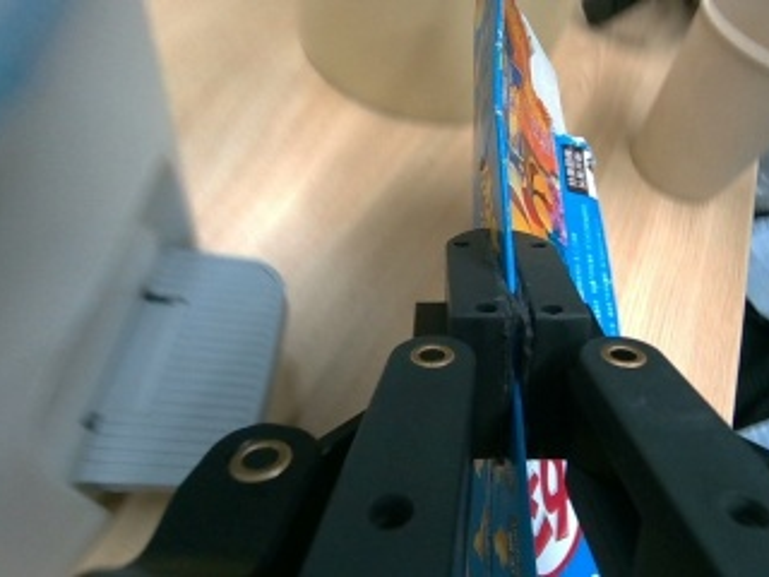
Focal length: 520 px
Looking at this picture, how long is the ribbed grey pedal located at (176, 361)?
6.4 cm
Ignore everything else; how wide is the ribbed grey pedal located at (176, 361)?
4.0 cm
